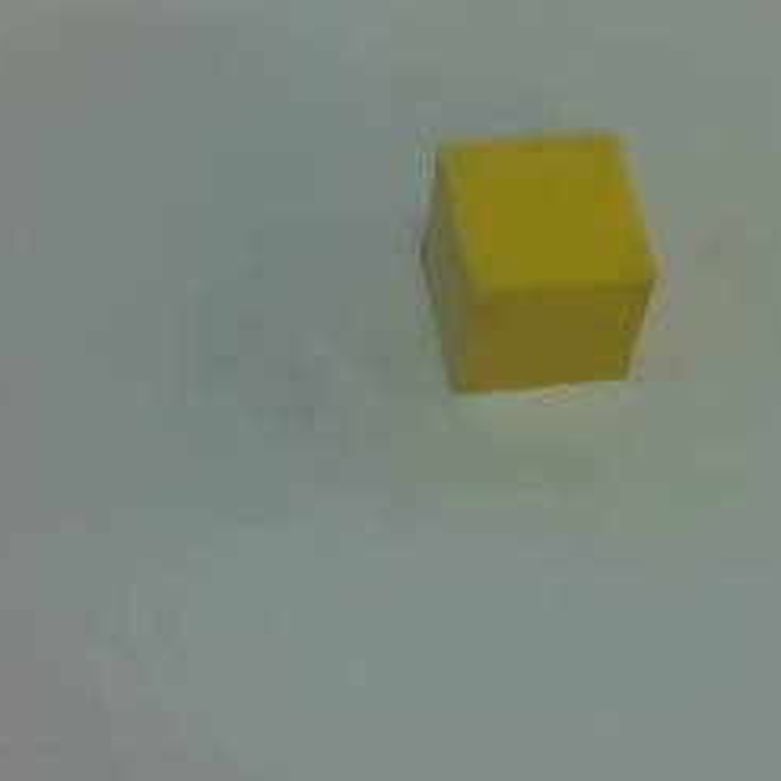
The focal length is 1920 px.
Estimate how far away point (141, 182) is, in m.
0.45
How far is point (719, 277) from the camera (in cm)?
44.7
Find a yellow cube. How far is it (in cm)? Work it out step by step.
Pixel: (538, 258)
Edges: (528, 139), (551, 382)
Apparent size = sqrt((551 - 528)^2 + (382 - 139)^2) = 244 px
Real size ≈ 5.2 cm
Depth = focal length * real size / apparent size = 1920 * 5.2 / 244 = 40.9 cm
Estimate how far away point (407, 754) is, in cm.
36.6
